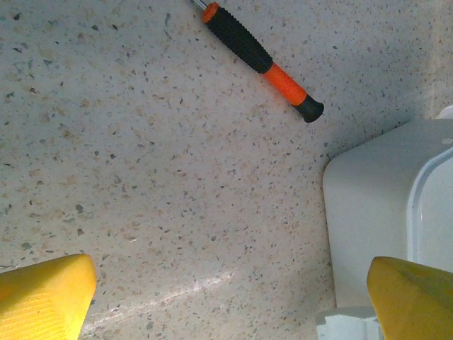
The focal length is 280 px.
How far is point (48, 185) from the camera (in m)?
0.124
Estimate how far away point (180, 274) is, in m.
0.167
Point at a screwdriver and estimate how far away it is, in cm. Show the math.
Position in the image: (221, 23)
Edge pixels: (249, 65), (264, 49)
Size in the image = sqrt((264 - 249)^2 + (65 - 49)^2) = 22 px
Physical size ≈ 1.2 cm
Depth = focal length * physical size / size in the image = 280 * 1.2 / 22 = 15.3 cm
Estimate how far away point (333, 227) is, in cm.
21.4
